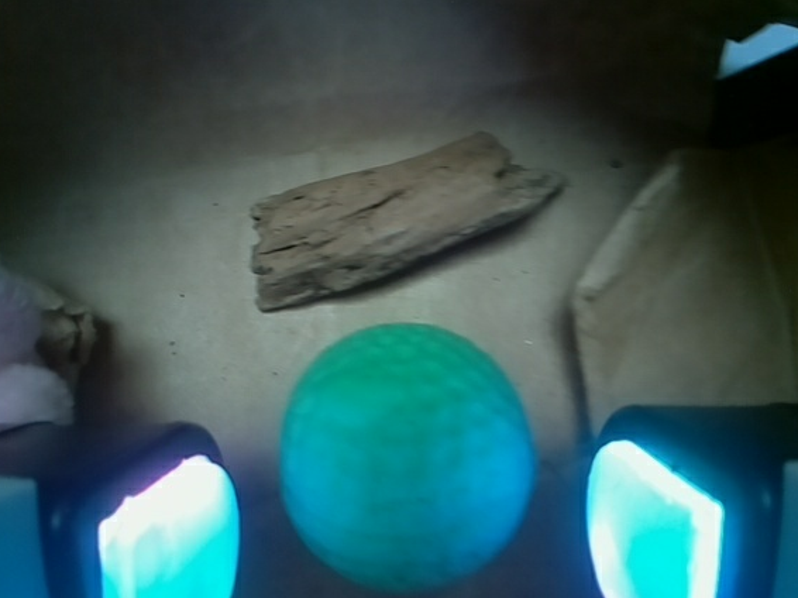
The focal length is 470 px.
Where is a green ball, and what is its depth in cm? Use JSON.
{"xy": [408, 453], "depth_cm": 5.9}
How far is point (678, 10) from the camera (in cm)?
8.7
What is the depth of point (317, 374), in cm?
6.8
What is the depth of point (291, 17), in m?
0.087
